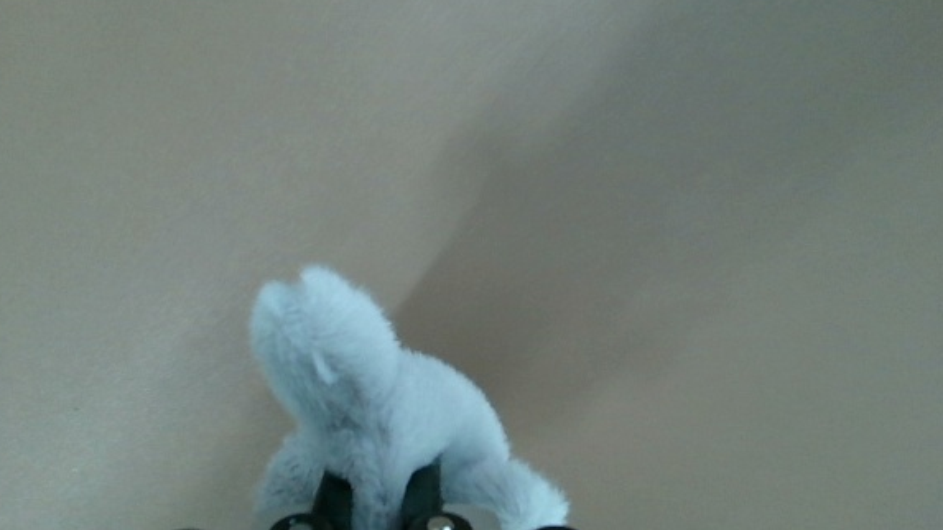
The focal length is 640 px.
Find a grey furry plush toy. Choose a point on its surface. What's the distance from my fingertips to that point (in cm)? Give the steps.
Where the fingertips would meet: at (384, 476), depth ≈ 16.4 cm
Grey furry plush toy: at (377, 407), depth ≈ 13.8 cm
Ahead = object depth − fingertip depth = 13.8 − 16.4 = -2.6 cm
Right of the fingertips ≈ 0.0 cm
Down from the fingertips ≈ -2.5 cm
Total distance = √(ahead² + right² + down²) = √((-2.6)² + 0.0² + (-2.5)²) = 3.6 cm
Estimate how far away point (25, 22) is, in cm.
22.8
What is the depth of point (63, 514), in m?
0.256
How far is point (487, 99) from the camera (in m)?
0.232
